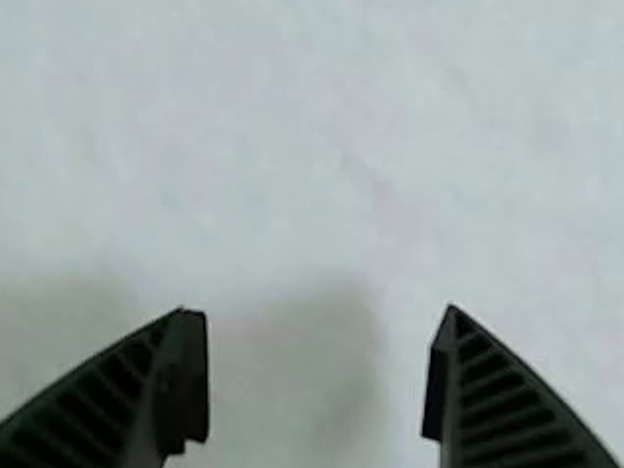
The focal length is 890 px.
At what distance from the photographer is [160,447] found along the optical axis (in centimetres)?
11.2

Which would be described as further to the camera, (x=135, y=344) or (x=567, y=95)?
(x=567, y=95)

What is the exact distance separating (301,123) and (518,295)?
0.139ft

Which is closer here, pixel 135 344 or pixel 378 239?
pixel 135 344

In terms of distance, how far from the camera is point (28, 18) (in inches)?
5.68

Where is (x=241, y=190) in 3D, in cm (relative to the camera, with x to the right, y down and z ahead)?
(-1.1, -0.7, 14.0)

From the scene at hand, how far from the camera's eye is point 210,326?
0.449ft

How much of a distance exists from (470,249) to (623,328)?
0.082 ft

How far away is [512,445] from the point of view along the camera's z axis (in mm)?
100

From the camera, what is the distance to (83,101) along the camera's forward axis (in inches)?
5.61

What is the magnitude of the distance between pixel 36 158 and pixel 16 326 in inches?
1.07

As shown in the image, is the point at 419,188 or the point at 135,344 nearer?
the point at 135,344

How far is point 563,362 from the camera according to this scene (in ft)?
0.449

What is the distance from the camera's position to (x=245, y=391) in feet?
0.451

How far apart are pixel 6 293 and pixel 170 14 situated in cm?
5.2

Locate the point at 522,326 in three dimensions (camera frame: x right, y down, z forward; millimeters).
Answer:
(32, 14, 137)

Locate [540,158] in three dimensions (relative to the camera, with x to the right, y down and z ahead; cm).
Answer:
(3.5, -1.2, 14.0)

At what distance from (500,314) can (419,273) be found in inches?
0.53

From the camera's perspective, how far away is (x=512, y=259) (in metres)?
0.138

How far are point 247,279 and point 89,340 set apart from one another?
27mm

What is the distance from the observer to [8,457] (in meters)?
0.094

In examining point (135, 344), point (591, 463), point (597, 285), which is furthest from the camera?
point (597, 285)

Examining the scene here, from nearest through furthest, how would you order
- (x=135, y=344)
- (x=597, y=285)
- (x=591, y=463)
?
(x=591, y=463)
(x=135, y=344)
(x=597, y=285)
